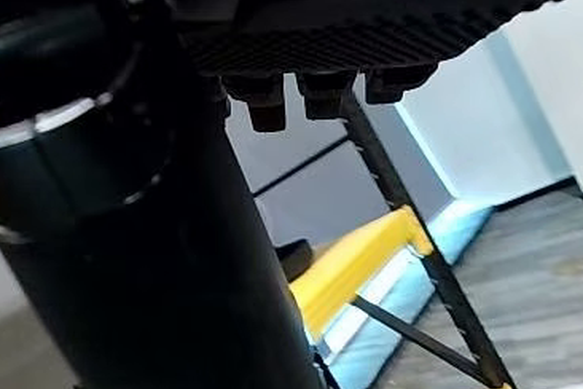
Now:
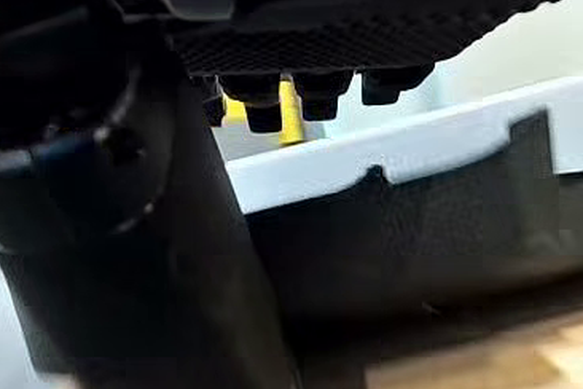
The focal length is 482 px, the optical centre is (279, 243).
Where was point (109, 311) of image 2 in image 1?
on the gripper
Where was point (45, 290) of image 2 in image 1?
on the gripper
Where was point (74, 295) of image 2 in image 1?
on the gripper
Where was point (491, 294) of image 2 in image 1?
out of view
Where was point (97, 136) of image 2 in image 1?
on the gripper
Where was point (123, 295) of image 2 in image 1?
on the gripper
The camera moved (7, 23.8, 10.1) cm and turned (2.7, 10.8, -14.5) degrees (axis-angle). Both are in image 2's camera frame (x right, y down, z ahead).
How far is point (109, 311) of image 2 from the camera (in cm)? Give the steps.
Match in image 1: it moves with the camera, so can't triangulate
Depth by eye ≈ 6.3 cm
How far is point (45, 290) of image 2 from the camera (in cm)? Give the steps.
Match in image 1: it moves with the camera, so can't triangulate
Depth by eye ≈ 6.1 cm
